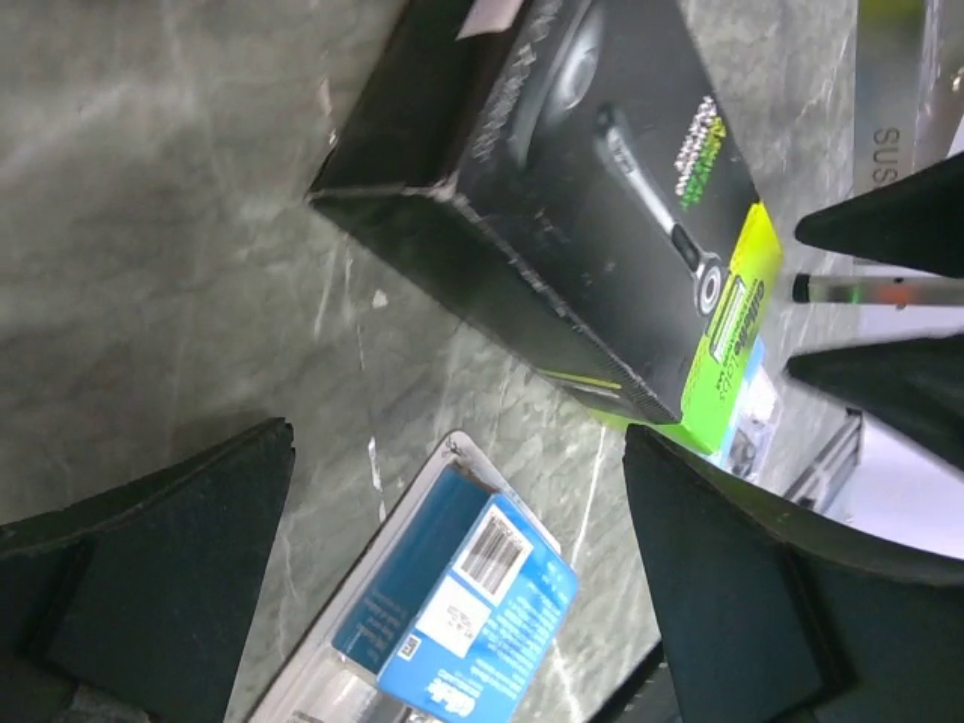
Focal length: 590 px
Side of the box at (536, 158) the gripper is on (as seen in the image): left
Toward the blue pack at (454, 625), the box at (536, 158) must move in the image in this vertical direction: down.
